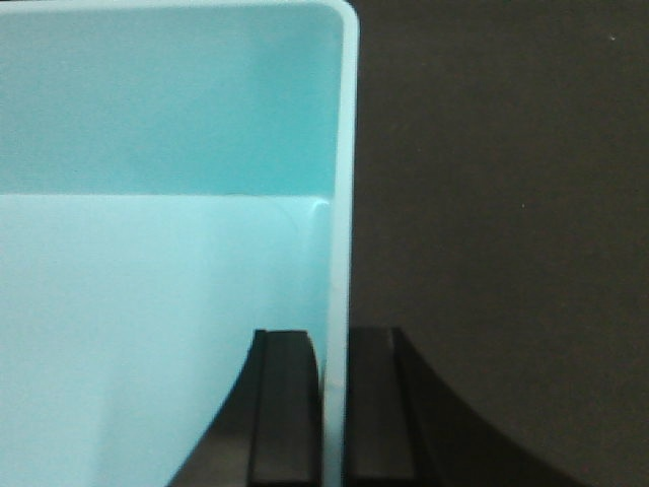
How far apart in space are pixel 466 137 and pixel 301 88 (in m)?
0.384

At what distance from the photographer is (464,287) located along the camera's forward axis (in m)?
0.446

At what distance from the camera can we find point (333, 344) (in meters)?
0.106

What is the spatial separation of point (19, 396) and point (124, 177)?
0.335 ft

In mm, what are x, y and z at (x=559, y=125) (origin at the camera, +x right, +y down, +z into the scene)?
(248, -107, 542)

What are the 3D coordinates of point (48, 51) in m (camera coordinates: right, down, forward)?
(-0.096, -0.061, 0.178)

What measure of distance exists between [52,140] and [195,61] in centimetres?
8.2

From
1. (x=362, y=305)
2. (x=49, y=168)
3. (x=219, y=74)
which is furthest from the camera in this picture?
(x=362, y=305)

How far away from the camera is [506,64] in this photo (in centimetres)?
59.8

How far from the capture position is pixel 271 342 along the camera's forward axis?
105 millimetres

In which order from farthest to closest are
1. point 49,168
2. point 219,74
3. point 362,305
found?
point 362,305 → point 49,168 → point 219,74

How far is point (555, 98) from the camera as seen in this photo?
56.3cm

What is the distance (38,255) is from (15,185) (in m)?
0.039

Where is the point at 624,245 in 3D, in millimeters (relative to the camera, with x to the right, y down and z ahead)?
(268, 17, 460)

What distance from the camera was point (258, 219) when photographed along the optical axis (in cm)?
24.0

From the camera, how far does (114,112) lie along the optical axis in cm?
20.6

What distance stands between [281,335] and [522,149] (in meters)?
0.483

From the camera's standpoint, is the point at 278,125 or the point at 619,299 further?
the point at 619,299

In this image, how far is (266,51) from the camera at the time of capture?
0.593ft

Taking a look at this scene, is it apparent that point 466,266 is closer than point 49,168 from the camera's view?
No

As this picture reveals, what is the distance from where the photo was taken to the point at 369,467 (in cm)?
7.9

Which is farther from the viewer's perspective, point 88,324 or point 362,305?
point 362,305

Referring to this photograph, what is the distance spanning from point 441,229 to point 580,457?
8.27 inches
